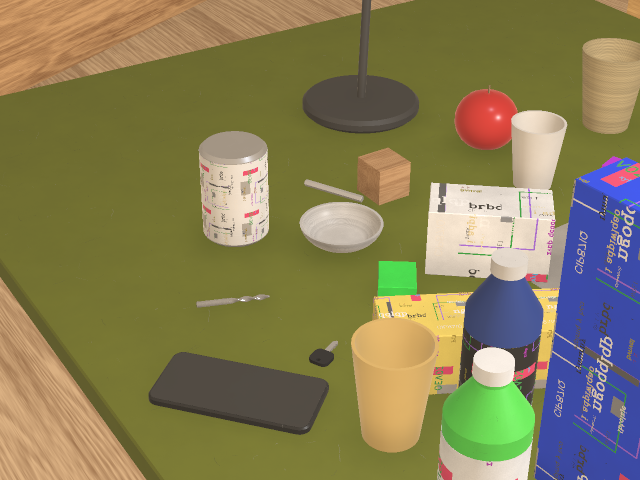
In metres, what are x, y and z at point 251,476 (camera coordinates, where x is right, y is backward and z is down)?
(-0.057, -0.961, 0.198)

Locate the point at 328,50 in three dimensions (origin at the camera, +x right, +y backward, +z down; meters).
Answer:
(0.013, -1.745, -0.289)

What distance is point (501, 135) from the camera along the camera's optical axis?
1428 mm

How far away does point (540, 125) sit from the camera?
1380mm

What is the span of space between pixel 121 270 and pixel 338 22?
76.5 centimetres

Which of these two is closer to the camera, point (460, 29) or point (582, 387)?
point (582, 387)

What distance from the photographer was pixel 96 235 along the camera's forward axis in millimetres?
1287

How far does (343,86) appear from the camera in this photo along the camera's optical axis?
1589 mm

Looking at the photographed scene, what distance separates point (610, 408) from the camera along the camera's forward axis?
0.86 meters

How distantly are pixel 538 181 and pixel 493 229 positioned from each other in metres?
0.21

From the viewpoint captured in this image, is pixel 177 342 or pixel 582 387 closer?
pixel 582 387

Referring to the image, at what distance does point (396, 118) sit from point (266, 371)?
0.55m

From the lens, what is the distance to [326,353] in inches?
43.26

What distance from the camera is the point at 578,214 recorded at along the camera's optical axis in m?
0.82

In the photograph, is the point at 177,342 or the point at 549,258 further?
the point at 549,258

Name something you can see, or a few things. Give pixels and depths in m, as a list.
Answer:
- box [488,228]: 1.182 m
- bowl [341,226]: 1.297 m

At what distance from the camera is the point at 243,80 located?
1649 mm

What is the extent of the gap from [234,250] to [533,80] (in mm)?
611
